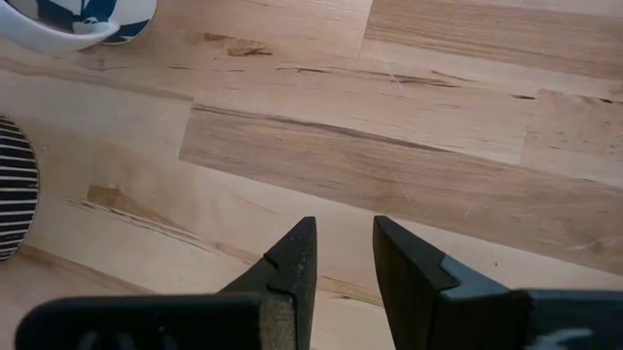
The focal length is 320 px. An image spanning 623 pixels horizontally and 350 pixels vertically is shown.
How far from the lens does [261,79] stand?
0.670 feet

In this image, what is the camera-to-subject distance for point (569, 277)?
0.541ft

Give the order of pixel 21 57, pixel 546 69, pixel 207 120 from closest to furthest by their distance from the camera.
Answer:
pixel 546 69
pixel 207 120
pixel 21 57

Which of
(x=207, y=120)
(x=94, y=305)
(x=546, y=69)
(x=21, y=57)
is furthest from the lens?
(x=21, y=57)

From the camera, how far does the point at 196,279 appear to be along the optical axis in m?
0.20

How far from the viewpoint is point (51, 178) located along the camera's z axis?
0.758 ft

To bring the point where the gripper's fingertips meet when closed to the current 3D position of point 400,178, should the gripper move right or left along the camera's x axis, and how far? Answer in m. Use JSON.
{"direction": "right", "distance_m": 0.038}

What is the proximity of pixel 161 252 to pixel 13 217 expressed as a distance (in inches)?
4.23

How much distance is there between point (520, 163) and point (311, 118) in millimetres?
121

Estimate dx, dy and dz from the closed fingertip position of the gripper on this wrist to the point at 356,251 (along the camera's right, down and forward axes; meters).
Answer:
(0.013, 0.026, 0.077)

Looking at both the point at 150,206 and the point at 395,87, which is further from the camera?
the point at 150,206

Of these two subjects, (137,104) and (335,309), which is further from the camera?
(137,104)

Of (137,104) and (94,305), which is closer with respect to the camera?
(94,305)

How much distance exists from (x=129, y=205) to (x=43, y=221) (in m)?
0.07

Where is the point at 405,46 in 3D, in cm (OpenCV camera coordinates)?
(5.3, -7.8, 18.8)

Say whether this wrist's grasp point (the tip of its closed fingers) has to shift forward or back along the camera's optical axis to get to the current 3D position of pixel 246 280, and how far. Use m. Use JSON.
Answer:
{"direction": "back", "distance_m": 0.047}

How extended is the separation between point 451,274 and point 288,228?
13.7 cm

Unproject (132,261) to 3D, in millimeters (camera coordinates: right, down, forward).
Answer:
(-126, 58, 214)

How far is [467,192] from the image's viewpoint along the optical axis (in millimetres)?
177

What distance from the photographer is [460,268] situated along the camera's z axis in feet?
0.23

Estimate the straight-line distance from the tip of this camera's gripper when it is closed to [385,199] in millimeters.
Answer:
82

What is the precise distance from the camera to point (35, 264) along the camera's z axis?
0.751 ft

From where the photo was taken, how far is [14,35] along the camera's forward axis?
146 millimetres

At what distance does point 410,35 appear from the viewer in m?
0.19

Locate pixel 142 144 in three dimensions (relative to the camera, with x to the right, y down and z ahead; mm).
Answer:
(-121, -22, 218)

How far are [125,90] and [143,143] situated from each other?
42 mm

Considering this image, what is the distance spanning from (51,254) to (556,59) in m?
0.35
